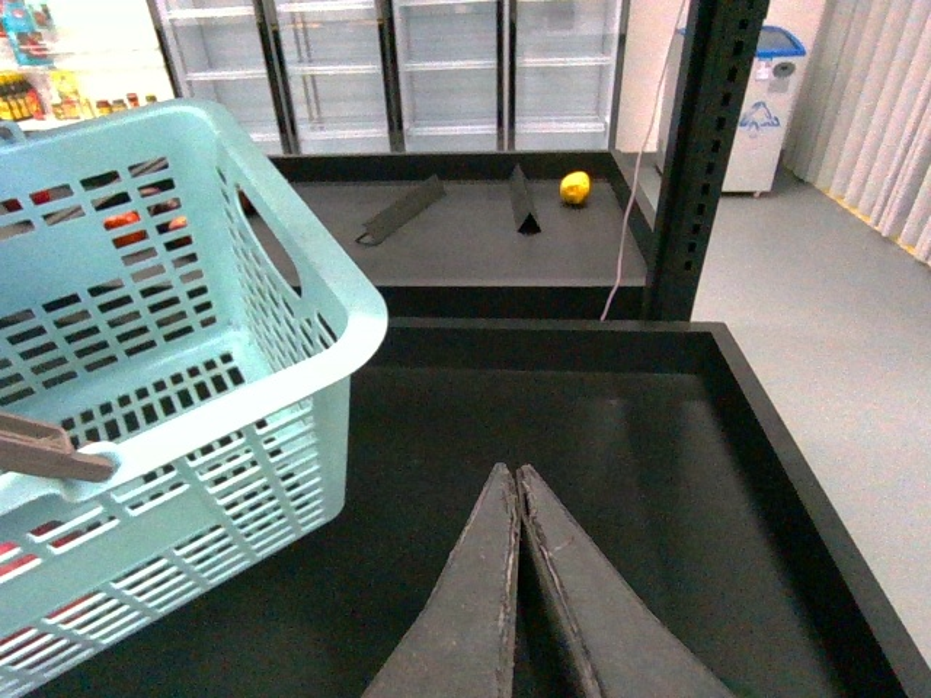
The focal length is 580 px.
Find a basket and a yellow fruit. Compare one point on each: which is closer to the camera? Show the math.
Basket: at (218, 362), depth ≈ 47.4 cm
Yellow fruit: at (576, 188), depth ≈ 129.7 cm
Compare the depths: 47.4 < 129.7
Closer to the camera: basket
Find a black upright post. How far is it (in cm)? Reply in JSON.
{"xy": [706, 144], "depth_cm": 65.0}
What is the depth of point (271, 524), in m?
0.318
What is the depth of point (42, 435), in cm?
18.4
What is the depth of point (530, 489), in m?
0.089
